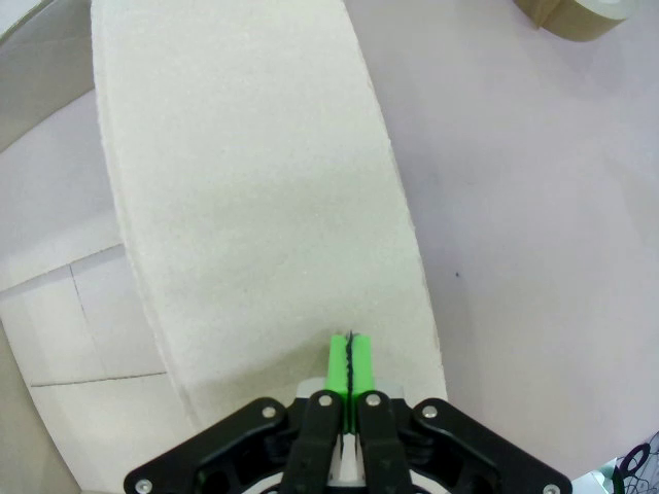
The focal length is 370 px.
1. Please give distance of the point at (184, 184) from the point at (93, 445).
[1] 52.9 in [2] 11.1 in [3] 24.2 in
2
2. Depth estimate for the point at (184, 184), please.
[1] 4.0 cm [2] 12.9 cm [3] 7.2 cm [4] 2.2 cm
2
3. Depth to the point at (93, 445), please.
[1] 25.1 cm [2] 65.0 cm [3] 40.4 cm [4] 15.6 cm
1
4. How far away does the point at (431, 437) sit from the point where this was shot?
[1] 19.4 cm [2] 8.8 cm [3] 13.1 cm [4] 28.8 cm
2
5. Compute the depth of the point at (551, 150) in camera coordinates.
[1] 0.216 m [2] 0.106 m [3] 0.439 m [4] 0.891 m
1
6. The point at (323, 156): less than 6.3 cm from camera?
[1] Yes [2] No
2
